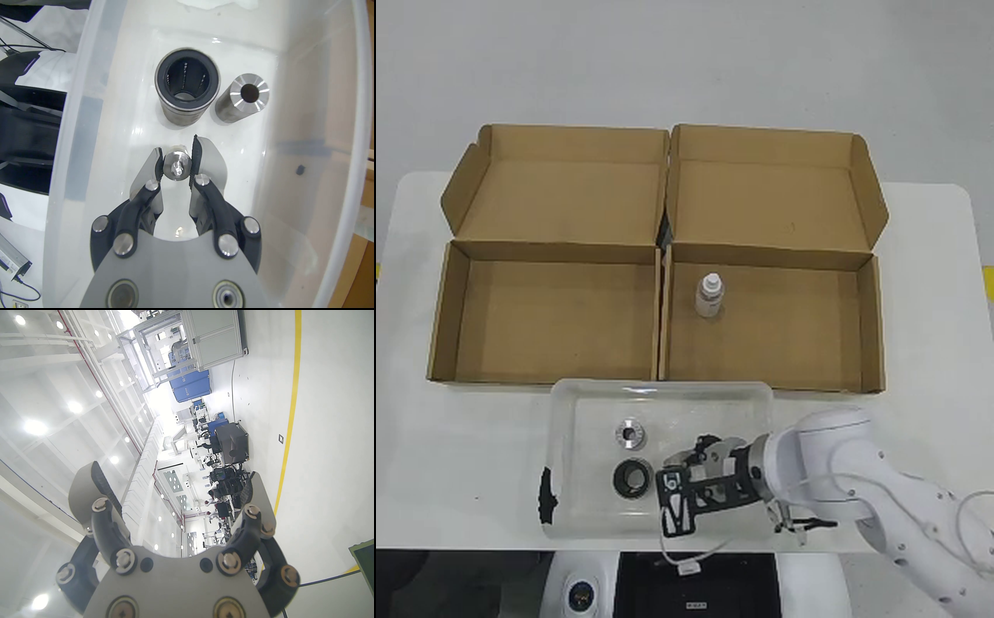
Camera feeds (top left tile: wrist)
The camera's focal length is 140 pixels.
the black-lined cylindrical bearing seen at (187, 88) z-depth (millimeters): 155
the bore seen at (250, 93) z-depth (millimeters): 131
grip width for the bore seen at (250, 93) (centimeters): 1.7
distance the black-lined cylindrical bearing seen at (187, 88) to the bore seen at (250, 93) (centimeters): 6.6
